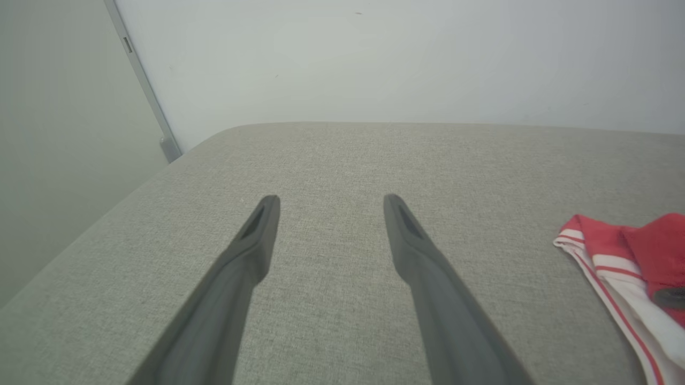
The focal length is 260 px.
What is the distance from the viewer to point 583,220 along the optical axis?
0.694 ft

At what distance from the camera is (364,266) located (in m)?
0.212

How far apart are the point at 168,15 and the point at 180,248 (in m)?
0.668

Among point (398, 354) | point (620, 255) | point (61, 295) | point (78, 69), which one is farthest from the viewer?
point (78, 69)

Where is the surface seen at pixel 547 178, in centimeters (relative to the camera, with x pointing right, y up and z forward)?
(22.3, 0.6, 27.9)

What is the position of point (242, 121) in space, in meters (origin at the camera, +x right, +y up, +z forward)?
(-0.292, 0.185, 0.758)

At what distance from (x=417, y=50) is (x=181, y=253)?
56.6 cm

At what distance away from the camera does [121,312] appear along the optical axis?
0.201 m

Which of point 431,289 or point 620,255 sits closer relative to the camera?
point 431,289

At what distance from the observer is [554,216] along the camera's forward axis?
0.233 metres

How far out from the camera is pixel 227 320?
65 millimetres

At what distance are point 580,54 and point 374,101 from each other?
42.5 cm

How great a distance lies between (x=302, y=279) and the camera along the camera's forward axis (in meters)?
0.208

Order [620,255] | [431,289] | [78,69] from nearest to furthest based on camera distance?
[431,289] → [620,255] → [78,69]

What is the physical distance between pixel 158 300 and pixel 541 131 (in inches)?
20.28

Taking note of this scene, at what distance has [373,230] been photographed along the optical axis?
240 millimetres

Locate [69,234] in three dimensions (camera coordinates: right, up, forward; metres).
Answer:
(-0.638, -0.117, 0.573)

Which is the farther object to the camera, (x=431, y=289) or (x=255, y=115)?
(x=255, y=115)

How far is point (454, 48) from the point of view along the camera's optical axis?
53.9 cm

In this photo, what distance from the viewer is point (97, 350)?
17.9 centimetres

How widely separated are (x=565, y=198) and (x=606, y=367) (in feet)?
0.514

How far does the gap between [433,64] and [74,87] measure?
0.809m

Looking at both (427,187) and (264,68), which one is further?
(264,68)
